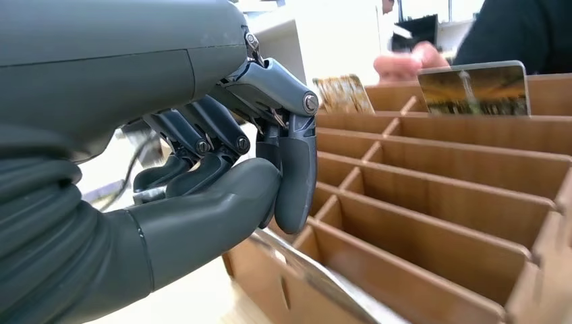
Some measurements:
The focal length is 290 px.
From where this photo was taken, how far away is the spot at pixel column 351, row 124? The camera is 25.4 centimetres from the spot at pixel column 351, row 124.
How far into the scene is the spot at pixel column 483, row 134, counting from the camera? 17.4 centimetres.
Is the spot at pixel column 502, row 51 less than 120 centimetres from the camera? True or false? True.
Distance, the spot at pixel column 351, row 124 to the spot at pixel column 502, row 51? It's about 45.5 centimetres.
